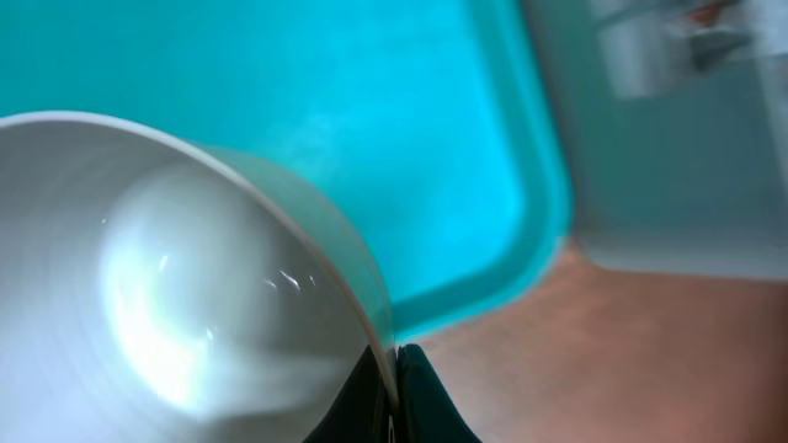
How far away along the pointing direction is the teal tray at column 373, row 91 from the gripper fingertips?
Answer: 12 cm
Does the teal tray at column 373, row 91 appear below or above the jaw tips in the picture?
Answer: above
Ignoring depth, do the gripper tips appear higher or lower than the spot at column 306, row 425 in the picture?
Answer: higher
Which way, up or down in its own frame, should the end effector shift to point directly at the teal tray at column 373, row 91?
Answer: up
